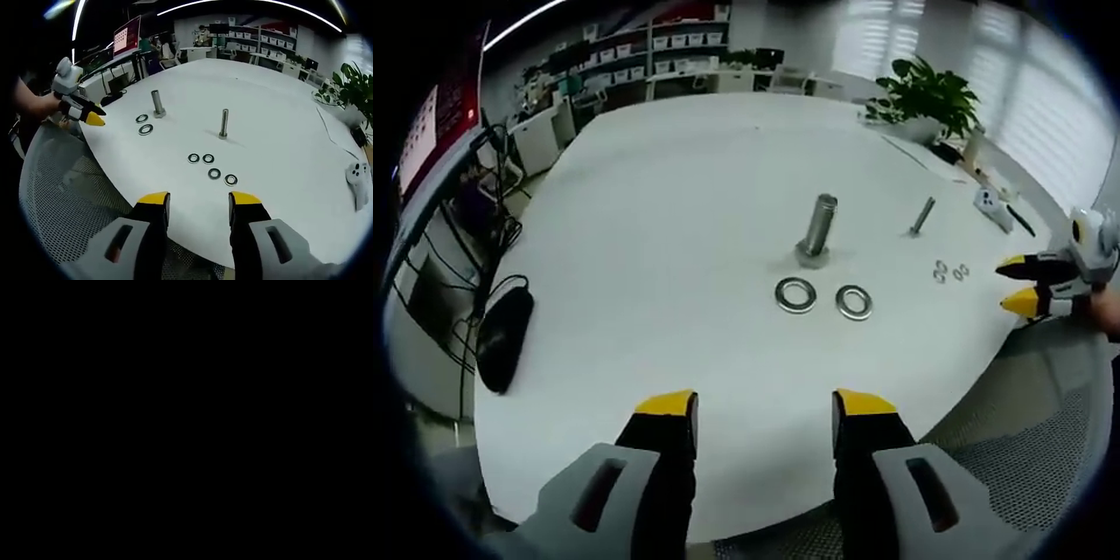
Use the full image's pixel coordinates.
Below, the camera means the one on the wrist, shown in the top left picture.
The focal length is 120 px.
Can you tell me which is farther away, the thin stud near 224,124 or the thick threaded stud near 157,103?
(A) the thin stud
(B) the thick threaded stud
B
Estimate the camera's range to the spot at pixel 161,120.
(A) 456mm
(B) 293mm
B
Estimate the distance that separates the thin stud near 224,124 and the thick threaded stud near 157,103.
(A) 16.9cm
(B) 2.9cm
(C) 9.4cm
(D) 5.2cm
A
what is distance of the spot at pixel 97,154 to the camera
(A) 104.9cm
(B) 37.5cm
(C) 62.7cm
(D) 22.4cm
D
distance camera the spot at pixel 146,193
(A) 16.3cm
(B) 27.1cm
A
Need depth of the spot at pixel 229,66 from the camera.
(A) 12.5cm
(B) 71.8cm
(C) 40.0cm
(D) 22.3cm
B
